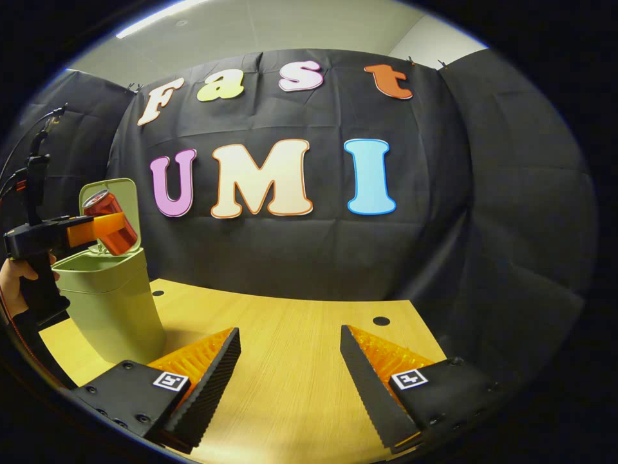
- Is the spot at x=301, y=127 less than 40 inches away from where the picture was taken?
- yes
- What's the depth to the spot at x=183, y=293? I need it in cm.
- 65.0 centimetres from the camera.
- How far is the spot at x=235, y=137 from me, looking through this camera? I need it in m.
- Looks like 0.646 metres.
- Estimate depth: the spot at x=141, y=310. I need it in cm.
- The camera is 29.5 centimetres from the spot at x=141, y=310.
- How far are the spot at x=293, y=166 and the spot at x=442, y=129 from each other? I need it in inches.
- About 25.1 inches, straight-line.
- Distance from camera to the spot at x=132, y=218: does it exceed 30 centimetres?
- yes
